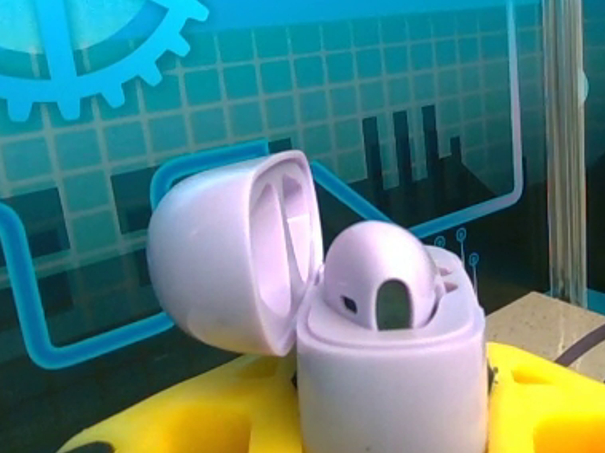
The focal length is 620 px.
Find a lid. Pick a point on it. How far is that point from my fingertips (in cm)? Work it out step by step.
Where the fingertips would meet: pixel (397, 380), depth ≈ 9.3 cm
Lid: pixel (235, 233), depth ≈ 6.6 cm
Forward = object depth - fingertip depth = 6.6 - 9.3 = -2.7 cm
Right of the fingertips ≈ -1.8 cm
Down from the fingertips ≈ -2.6 cm
Total distance = √(forward² + right² + down²) = √((-2.7)² + (-1.8)² + (-2.6)²) = 4.2 cm
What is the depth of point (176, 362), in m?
0.572
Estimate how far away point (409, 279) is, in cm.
6.4
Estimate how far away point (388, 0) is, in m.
0.682
